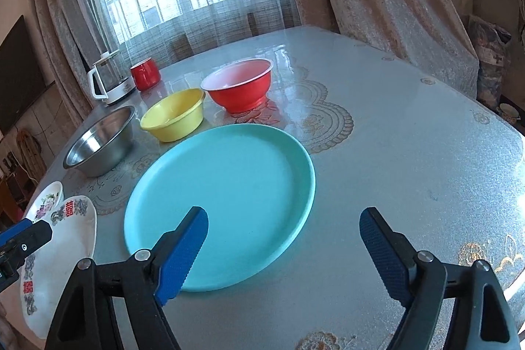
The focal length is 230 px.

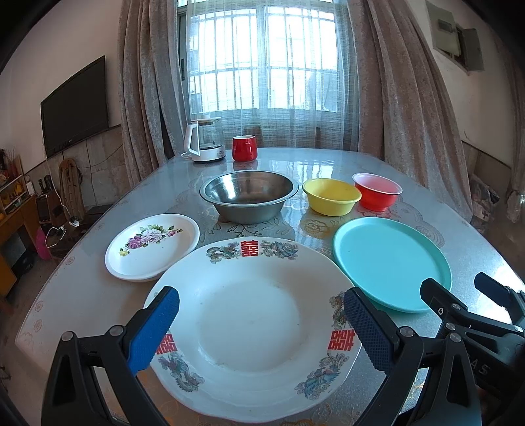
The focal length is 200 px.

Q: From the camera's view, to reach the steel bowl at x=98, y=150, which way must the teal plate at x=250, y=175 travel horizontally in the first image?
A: left
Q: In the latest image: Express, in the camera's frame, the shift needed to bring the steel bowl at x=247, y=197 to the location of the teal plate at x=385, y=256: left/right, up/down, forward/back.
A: right 21.3 centimetres, down 10.6 centimetres, back 16.0 centimetres
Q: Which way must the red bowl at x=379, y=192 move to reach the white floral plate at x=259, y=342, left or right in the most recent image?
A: left
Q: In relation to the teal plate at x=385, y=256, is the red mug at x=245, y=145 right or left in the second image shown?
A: left
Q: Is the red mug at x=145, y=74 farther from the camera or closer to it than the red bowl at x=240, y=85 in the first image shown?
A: farther
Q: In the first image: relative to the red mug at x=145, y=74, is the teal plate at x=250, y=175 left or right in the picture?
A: right
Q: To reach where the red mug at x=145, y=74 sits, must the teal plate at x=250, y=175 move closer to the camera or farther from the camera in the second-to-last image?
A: farther
